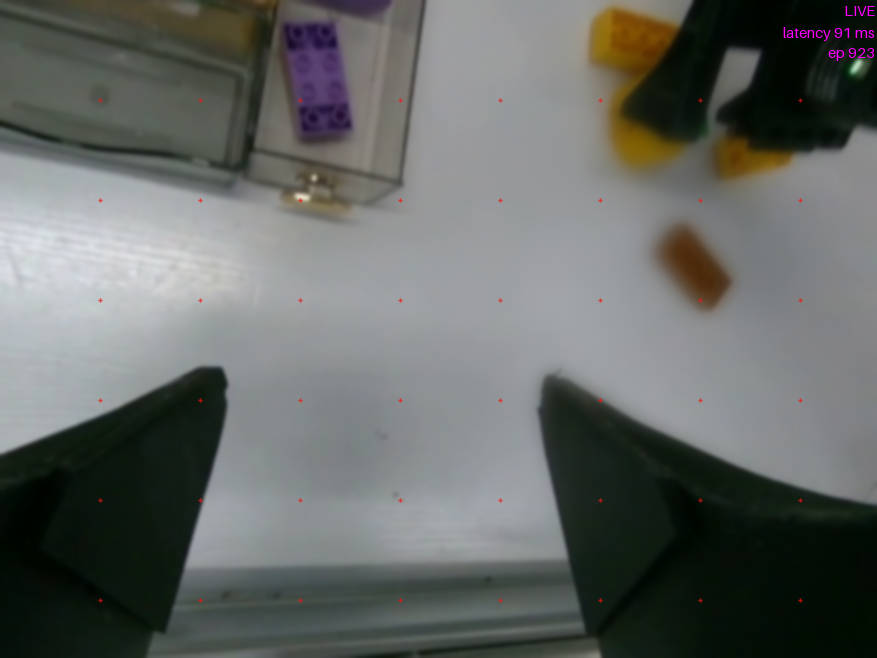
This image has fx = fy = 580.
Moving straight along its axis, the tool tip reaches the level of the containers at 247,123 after 16.8 centimetres.
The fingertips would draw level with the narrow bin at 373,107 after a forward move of 25.0 centimetres.
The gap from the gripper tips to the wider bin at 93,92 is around 26.6 centimetres.
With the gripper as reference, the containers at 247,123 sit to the left.
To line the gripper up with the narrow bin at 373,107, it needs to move 1.4 centimetres to the left.
